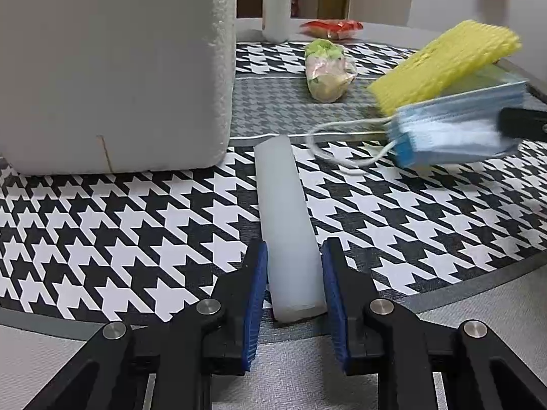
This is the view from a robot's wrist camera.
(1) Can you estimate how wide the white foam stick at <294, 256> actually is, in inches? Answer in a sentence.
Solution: The breadth of the white foam stick at <294, 256> is about 0.9 inches.
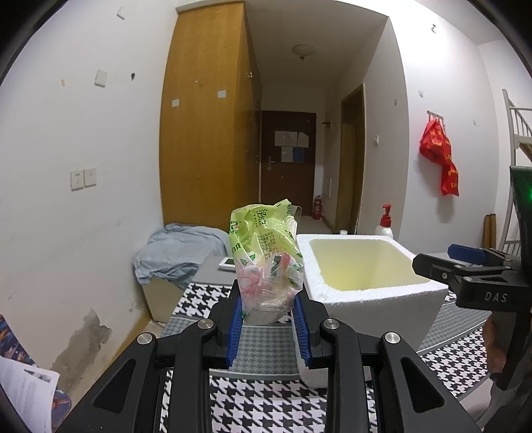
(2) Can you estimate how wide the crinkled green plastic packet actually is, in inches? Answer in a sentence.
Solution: The breadth of the crinkled green plastic packet is about 1.5 inches.
